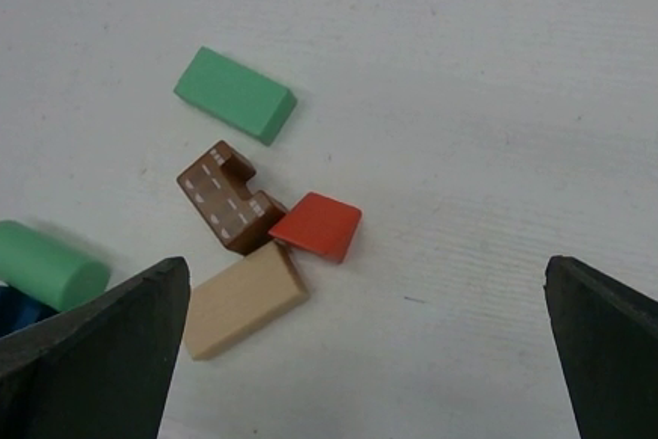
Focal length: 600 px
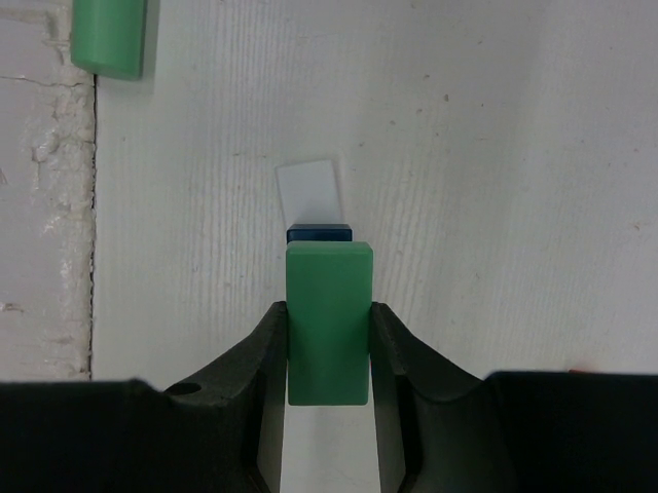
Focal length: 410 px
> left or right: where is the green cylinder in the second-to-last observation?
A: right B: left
B: left
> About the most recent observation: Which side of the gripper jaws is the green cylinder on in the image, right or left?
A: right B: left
B: left
